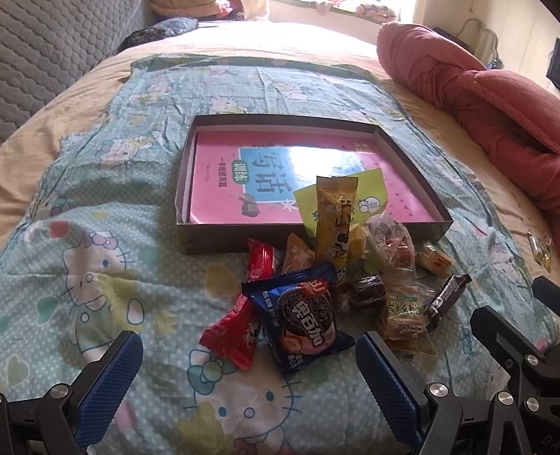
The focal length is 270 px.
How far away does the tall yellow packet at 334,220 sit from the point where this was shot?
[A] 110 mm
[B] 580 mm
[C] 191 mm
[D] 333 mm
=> C
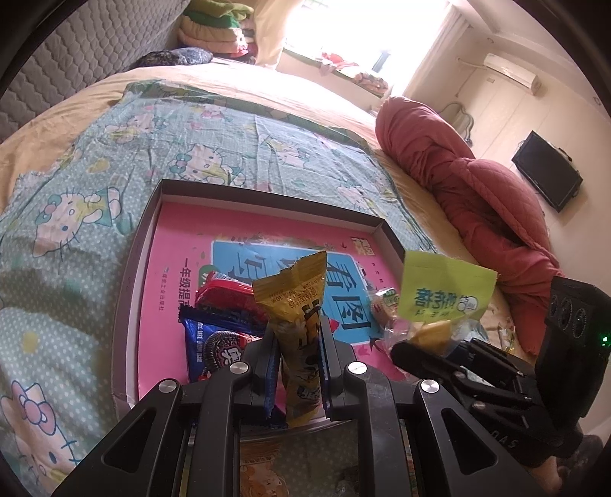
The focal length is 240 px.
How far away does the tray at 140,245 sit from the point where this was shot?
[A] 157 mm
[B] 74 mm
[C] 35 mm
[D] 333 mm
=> A
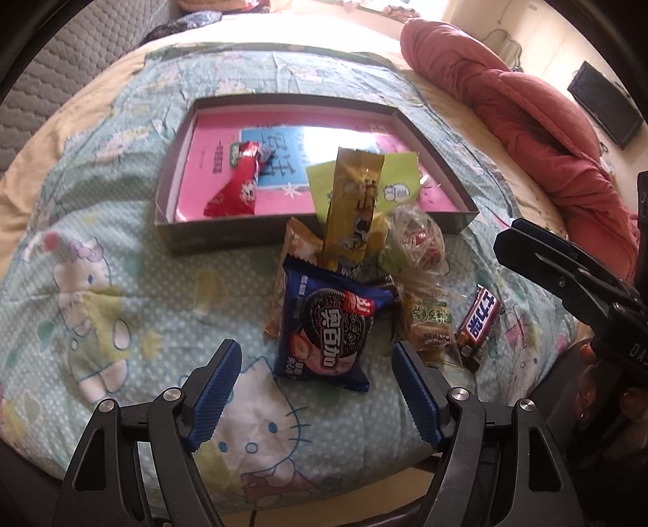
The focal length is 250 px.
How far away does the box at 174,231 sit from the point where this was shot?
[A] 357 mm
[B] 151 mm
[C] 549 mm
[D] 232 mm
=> B
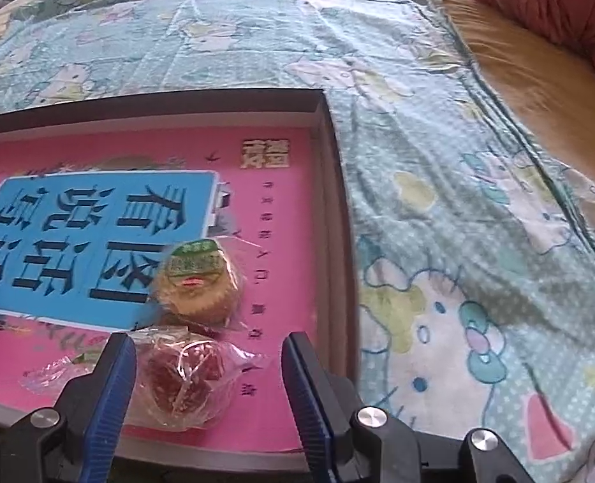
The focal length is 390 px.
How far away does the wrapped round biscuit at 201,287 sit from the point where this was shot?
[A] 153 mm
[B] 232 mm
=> A
